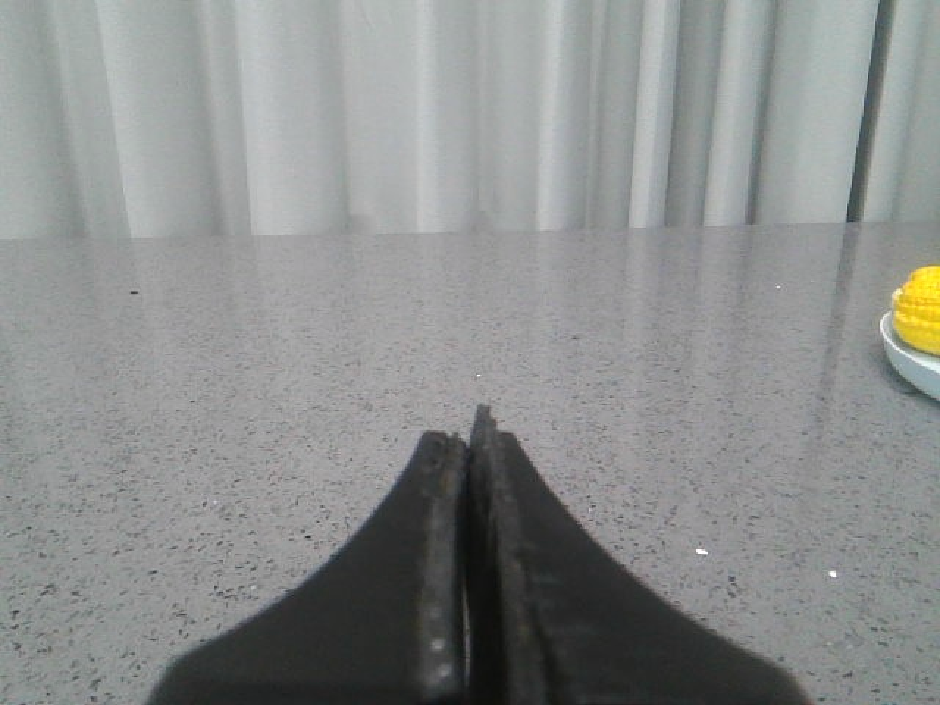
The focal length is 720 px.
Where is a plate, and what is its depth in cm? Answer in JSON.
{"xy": [915, 366], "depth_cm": 37.6}
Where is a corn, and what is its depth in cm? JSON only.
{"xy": [915, 301], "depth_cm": 41.6}
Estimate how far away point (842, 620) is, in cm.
23.0
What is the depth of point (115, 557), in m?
0.265
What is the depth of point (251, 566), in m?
0.259
